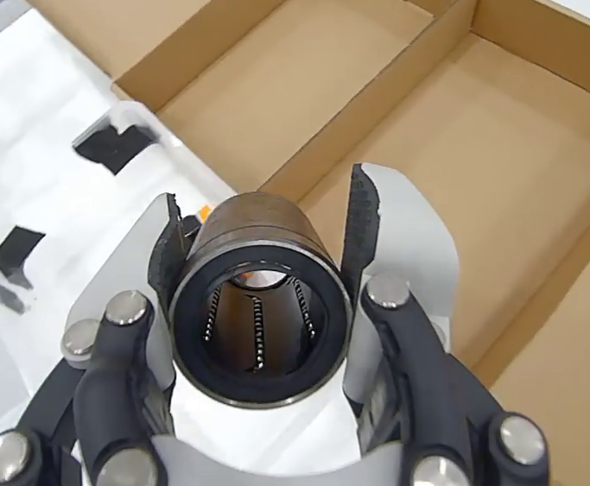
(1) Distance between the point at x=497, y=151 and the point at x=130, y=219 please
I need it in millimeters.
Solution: 370 millimeters.
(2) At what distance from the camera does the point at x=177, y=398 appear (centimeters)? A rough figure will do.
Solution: 37 centimeters.
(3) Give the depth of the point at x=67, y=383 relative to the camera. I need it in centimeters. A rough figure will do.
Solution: 8 centimeters.
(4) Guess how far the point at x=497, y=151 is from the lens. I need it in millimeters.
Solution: 379 millimeters.
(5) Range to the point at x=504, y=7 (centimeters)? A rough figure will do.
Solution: 37 centimeters.
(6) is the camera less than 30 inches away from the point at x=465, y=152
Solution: Yes.
